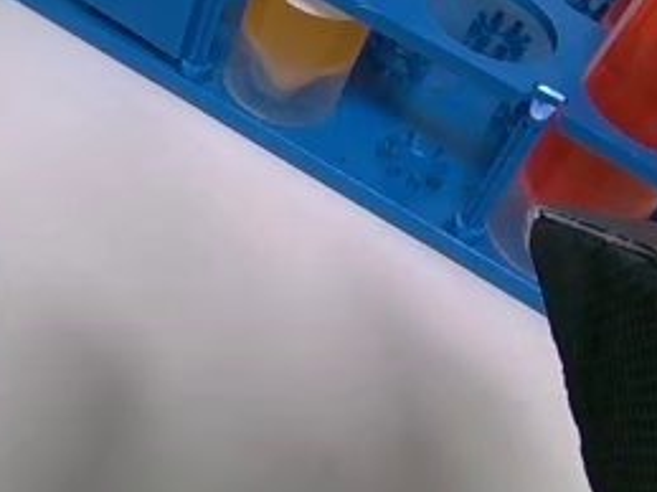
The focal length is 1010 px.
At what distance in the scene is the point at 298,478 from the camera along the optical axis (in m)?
0.17

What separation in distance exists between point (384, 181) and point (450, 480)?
0.07 meters

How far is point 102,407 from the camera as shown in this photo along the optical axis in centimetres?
16.7

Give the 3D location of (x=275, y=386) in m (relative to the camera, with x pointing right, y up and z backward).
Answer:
(-0.010, -0.026, -0.183)

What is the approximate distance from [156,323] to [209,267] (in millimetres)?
19

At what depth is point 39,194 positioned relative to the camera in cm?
19.2

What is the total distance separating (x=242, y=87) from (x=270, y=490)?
3.62 inches

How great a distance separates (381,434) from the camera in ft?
0.61

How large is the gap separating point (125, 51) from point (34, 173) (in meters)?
0.04

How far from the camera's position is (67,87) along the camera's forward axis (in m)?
0.21

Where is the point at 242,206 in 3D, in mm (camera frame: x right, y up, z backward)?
(-18, 8, -209)

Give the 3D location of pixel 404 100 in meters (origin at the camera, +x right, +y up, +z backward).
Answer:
(0.017, 0.035, -0.246)

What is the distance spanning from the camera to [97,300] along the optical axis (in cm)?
18.1

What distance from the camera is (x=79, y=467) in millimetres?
159

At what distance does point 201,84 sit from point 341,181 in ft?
0.12

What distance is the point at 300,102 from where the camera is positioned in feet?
0.73

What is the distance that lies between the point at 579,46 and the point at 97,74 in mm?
101

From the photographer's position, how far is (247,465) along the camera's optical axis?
0.17 m
